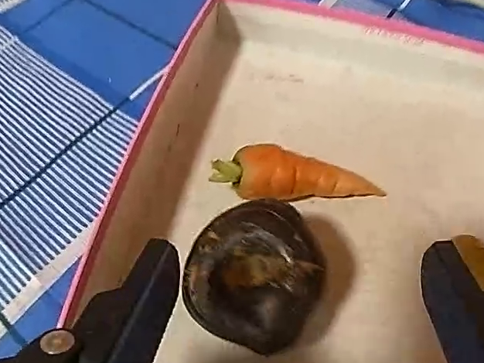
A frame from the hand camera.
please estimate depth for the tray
0.234 m.
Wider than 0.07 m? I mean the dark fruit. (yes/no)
No.
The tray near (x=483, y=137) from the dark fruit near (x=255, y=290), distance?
0.152 m.
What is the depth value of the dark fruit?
0.139 m.
